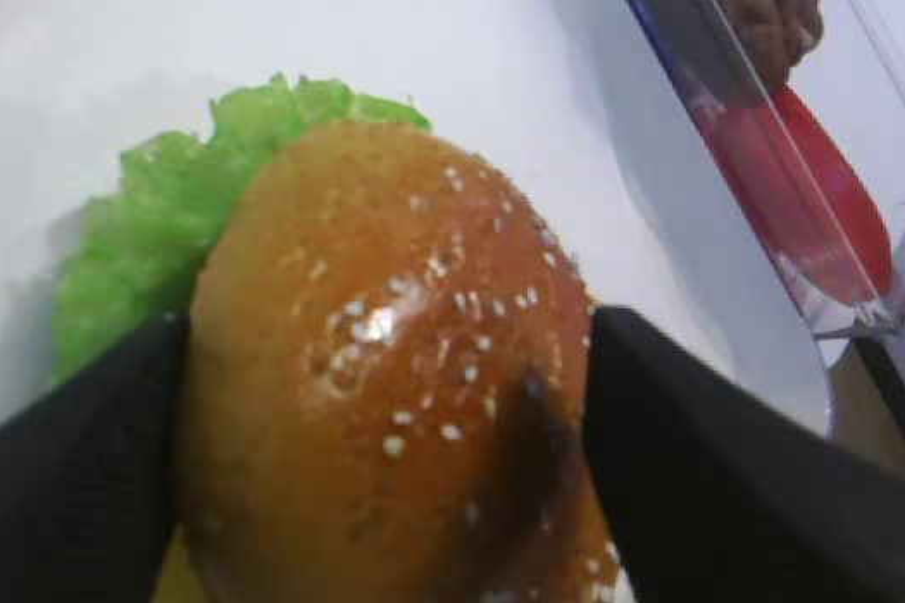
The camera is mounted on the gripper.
Is the seeded bun near x=388, y=503 less than 4 cm from the gripper's fingertips?
a. No
b. Yes
b
